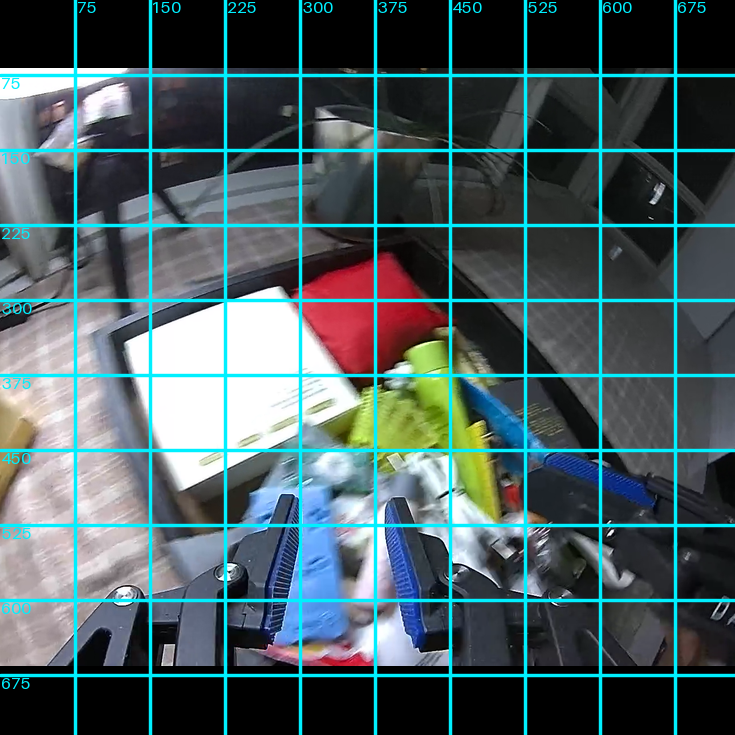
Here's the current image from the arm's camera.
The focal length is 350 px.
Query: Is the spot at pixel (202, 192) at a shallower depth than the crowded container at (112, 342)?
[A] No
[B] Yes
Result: A
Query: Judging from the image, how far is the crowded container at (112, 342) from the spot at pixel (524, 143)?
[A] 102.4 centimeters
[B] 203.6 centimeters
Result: A
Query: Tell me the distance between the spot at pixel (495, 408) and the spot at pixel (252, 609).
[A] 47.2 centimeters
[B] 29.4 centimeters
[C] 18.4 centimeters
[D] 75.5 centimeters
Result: C
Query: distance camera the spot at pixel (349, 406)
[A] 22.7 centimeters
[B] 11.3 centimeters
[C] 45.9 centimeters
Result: A
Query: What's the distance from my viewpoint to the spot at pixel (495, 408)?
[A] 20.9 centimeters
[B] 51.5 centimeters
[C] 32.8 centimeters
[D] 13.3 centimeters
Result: A
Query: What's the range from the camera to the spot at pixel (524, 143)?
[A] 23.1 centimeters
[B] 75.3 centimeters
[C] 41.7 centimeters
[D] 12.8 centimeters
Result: B
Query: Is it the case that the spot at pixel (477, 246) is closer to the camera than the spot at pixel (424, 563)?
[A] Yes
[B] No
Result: B
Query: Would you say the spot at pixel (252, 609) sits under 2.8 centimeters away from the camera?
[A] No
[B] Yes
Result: A
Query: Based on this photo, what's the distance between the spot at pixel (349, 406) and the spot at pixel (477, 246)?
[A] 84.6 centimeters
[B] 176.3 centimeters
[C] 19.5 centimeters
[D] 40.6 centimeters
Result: D
